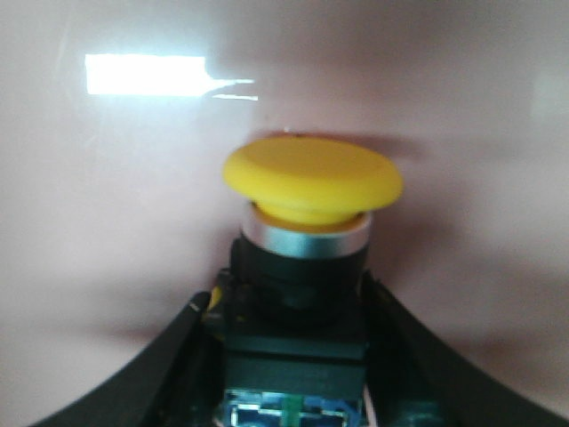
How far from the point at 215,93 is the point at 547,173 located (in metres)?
0.091

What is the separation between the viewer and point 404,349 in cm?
8.2

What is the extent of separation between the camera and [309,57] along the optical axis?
0.110 m

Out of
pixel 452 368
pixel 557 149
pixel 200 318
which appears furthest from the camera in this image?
pixel 557 149

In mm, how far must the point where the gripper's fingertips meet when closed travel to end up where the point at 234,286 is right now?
23

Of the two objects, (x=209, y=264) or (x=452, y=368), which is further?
(x=209, y=264)

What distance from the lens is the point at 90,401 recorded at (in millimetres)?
68

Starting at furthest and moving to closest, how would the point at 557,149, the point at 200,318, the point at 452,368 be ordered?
the point at 557,149 > the point at 200,318 > the point at 452,368

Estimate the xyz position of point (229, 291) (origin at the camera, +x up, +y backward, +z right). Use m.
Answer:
(-0.020, -0.102, -0.012)

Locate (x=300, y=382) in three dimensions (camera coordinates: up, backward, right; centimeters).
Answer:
(-3.9, -9.6, 0.4)

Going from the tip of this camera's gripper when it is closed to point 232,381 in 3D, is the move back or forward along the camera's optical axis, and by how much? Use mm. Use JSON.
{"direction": "back", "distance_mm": 22}

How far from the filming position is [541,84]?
4.38 inches

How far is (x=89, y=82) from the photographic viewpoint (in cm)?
11.2

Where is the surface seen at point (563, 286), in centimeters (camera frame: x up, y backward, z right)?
(-2.4, -12.9, 8.2)

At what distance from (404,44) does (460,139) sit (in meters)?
0.029

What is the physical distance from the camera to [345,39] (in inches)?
4.25

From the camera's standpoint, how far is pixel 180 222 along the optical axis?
124mm

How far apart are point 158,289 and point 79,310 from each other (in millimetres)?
25

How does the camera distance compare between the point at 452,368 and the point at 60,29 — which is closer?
the point at 452,368

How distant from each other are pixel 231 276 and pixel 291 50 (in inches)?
2.28

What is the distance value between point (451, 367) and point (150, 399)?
50 mm

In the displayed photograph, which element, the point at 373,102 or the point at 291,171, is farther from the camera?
the point at 373,102

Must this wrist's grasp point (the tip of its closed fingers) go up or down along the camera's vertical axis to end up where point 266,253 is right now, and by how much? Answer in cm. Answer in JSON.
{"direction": "up", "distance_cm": 2.2}

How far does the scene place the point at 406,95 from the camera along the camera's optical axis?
11.2 cm

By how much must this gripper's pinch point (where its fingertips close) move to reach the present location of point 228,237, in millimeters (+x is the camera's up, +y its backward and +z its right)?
(22, -9, -18)

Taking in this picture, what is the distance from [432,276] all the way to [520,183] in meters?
0.035

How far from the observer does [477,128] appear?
4.53 inches
